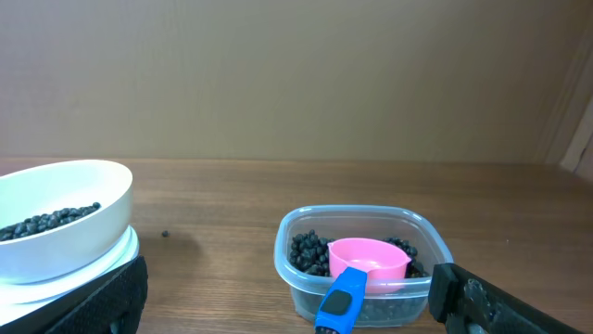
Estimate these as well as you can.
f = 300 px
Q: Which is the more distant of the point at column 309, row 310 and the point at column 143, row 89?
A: the point at column 143, row 89
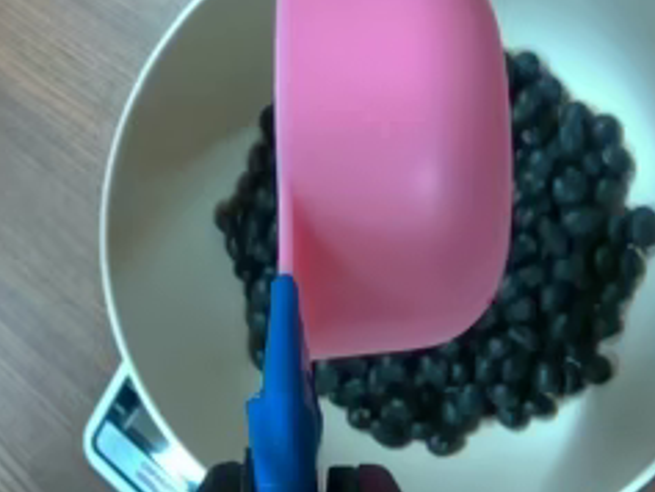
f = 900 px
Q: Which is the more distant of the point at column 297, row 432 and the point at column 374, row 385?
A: the point at column 374, row 385
